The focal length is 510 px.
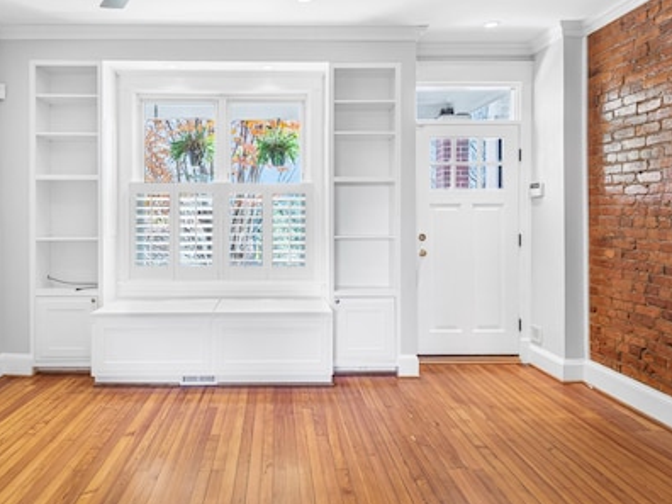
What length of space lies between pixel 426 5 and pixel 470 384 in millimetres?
2719

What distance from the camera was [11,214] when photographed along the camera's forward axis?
3.64 m

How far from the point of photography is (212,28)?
3.68 m

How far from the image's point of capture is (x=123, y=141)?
4041 mm

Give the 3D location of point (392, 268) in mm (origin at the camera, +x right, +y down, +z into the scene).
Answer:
(429, 127, 4108)

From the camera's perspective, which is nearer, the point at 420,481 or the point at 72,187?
the point at 420,481

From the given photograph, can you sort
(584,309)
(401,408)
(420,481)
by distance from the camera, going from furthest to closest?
(584,309) → (401,408) → (420,481)

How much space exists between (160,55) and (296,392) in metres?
2.72

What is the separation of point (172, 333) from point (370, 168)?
2.04 meters

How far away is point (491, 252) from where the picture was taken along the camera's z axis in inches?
178

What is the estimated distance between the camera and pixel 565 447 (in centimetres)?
296

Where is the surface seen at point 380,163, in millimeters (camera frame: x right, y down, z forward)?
(354, -734, 4229)

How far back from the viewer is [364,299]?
4043mm

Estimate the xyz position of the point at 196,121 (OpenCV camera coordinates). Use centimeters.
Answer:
(-120, -112, 418)

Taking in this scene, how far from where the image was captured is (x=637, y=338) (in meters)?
3.54

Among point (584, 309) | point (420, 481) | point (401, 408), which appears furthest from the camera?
point (584, 309)

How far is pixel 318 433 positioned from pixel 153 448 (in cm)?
91

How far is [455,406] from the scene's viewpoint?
11.5 ft

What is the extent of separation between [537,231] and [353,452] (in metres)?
2.52

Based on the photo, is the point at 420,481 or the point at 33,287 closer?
the point at 420,481

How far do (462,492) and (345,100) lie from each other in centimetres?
275

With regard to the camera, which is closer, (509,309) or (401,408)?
(401,408)

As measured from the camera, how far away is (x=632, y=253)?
354 centimetres
